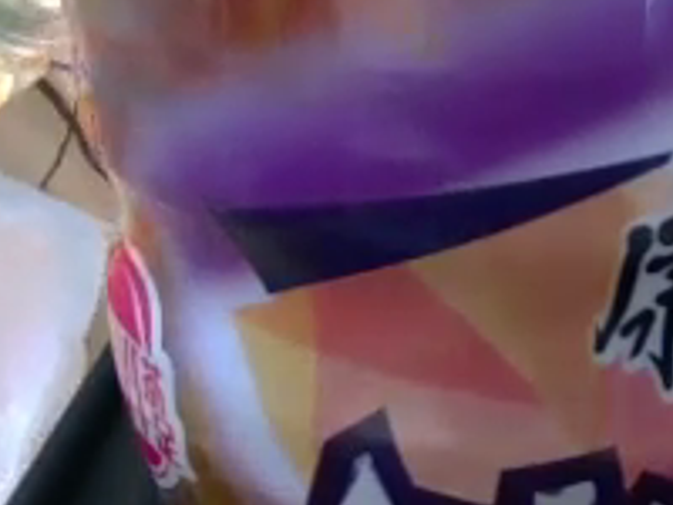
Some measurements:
Determine whether pixel (553, 489) is positioned farther from the camera than pixel (5, 69).
No
What is the true 3D distance from pixel (634, 405) to pixel (422, 324)? Give it in cm. Number only.
1.4
Roughly how far is pixel (553, 489) from pixel (5, 69) in the actual scene? Give it in cm. Number only.
22.5
Tell me how far into the scene pixel (634, 405) sits, measured from the camera. Give it in cm. Number only.
6.6
What is the distance between the camera and pixel (567, 486)? Give it in cm. Number only.
6.8
I'd like the distance from the camera to pixel (11, 136). Give it in cm. Number only.
58.9
